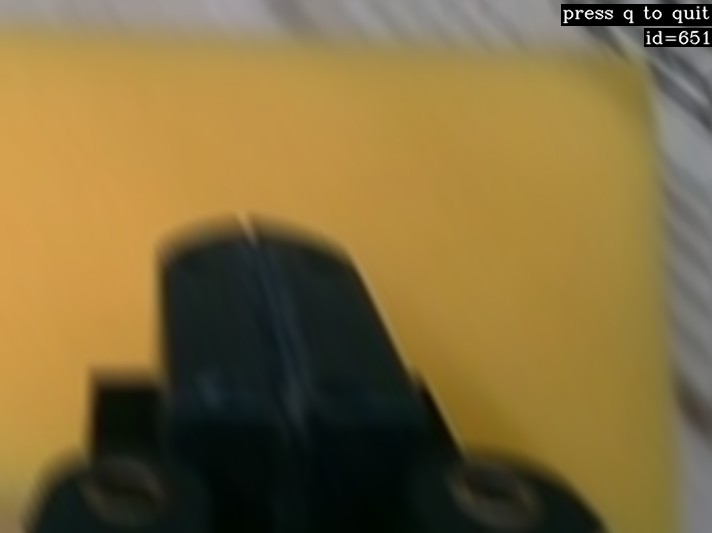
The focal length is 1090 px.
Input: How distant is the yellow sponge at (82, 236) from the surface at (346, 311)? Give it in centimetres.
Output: 6 cm
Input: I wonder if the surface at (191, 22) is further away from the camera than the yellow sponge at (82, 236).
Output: yes
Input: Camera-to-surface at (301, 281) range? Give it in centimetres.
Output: 9 cm
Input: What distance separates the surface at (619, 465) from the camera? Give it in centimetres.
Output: 11 cm
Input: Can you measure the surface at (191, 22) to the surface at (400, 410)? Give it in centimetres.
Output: 13 cm
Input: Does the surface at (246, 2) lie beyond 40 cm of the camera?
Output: no
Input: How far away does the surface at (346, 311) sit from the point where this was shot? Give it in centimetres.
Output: 9 cm
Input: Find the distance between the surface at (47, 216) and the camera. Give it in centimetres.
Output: 14 cm
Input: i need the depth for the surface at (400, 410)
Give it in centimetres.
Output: 8 cm
